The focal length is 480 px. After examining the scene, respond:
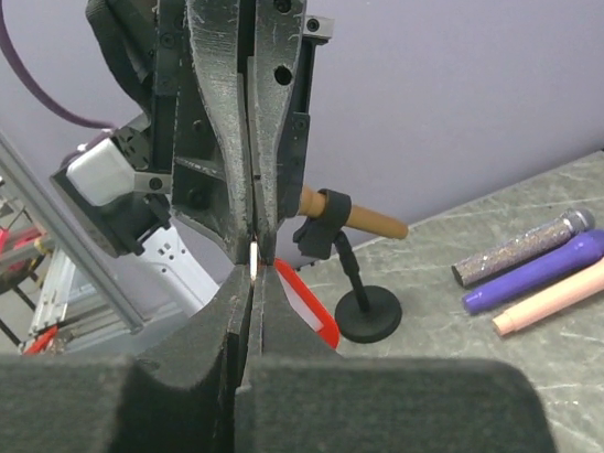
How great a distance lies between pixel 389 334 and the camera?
76.7cm

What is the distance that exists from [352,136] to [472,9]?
27.1 cm

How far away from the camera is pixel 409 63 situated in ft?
2.581

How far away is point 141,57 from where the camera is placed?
0.886 feet

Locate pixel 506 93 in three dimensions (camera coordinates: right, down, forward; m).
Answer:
(0.360, -0.236, 0.860)

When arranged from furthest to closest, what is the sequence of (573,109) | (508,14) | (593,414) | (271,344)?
(573,109)
(508,14)
(593,414)
(271,344)

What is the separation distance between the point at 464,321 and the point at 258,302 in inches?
27.49

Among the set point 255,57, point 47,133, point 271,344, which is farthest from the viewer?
point 47,133

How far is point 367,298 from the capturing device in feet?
2.668

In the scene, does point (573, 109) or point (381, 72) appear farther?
point (573, 109)

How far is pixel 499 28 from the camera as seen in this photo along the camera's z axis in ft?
2.587

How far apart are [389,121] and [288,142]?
2.157 feet

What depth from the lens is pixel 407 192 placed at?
0.937 meters

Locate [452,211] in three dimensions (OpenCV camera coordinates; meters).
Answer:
(0.287, -0.030, 0.935)

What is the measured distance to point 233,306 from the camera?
4.16 inches

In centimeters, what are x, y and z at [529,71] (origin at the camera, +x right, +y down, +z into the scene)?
(39.4, -27.1, 84.6)

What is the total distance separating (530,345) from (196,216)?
0.629m

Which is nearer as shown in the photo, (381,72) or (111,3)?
(111,3)

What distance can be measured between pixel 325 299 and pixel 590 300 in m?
0.402

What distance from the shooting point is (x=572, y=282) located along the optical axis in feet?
2.301

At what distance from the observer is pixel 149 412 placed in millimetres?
40

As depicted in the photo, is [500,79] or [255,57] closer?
[255,57]

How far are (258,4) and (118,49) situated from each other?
0.121 metres
